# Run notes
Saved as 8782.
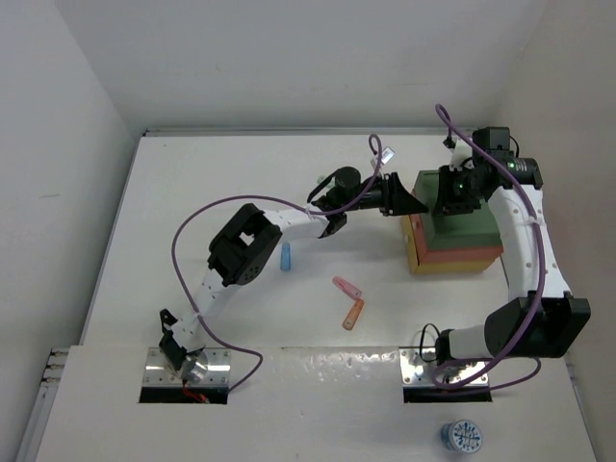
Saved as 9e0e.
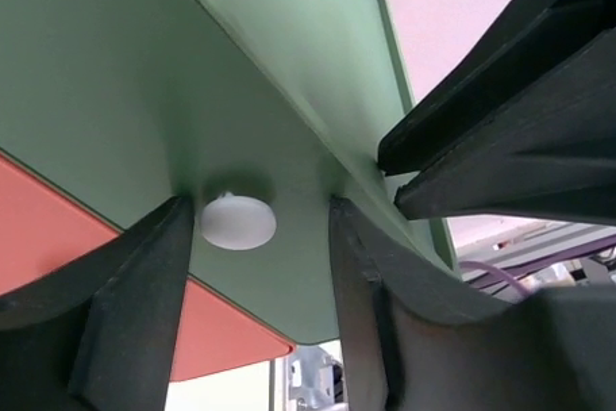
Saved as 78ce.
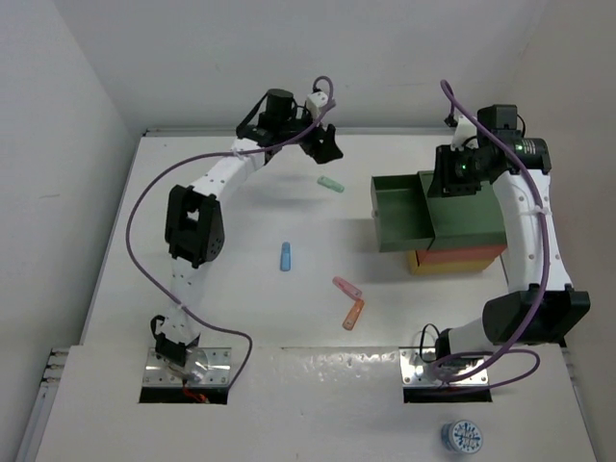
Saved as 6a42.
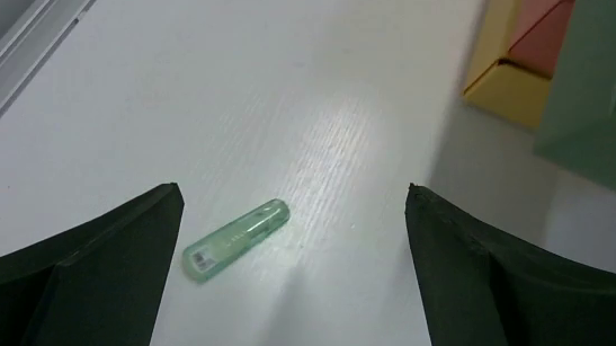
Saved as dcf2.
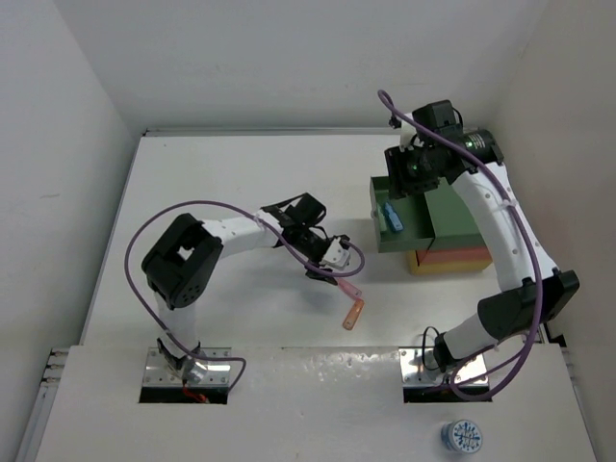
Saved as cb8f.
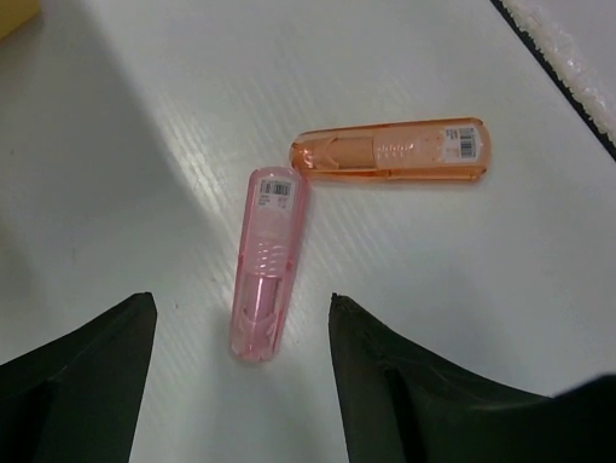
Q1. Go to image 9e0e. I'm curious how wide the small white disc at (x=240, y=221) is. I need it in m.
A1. 0.020

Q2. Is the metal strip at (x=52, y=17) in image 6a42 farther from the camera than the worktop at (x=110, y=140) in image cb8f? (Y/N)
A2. Y

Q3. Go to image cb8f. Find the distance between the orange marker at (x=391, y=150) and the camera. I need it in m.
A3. 0.206

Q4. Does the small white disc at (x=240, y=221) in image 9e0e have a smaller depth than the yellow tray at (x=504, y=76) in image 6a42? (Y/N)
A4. Y

